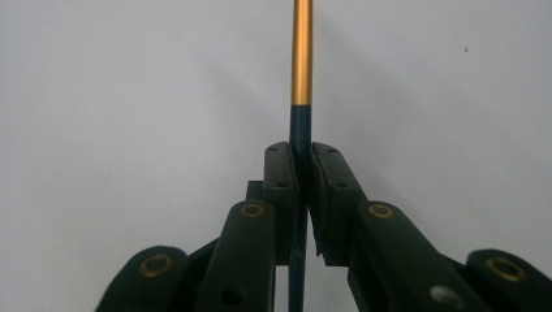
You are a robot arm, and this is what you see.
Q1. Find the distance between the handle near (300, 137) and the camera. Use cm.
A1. approx. 9.2 cm

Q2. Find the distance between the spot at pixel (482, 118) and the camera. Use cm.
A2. approx. 15.4 cm

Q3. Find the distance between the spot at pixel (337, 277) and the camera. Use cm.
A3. approx. 14.5 cm

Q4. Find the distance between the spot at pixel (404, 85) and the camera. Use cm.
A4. approx. 16.2 cm

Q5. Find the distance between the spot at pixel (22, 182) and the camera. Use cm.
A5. approx. 17.5 cm

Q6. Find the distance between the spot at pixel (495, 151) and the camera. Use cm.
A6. approx. 15.0 cm

